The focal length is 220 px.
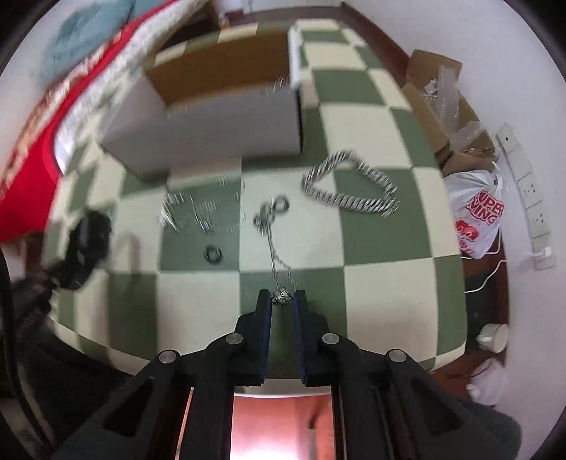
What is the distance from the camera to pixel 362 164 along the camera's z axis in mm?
167

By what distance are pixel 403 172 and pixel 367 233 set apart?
0.068 metres

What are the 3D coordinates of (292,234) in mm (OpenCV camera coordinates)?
(8, -4, 160)

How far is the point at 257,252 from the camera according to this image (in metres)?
0.160

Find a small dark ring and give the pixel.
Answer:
(213, 253)

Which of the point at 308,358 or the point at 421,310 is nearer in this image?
the point at 308,358

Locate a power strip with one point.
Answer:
[527, 187]

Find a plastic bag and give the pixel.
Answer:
(477, 216)

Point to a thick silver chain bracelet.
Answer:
(350, 187)

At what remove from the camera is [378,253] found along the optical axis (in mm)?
149

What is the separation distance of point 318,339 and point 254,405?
0.625 metres

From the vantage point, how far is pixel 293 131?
14.9cm

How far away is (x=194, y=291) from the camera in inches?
6.23

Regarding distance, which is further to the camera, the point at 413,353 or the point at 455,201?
the point at 455,201

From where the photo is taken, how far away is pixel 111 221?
188mm

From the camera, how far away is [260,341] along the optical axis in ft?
0.254

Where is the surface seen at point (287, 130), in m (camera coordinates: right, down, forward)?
(0.005, -0.082, 0.148)

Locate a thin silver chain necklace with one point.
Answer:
(263, 222)

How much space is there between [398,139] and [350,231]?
11.0 centimetres

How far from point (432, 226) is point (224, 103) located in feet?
0.596

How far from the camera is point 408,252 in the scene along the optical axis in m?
0.146
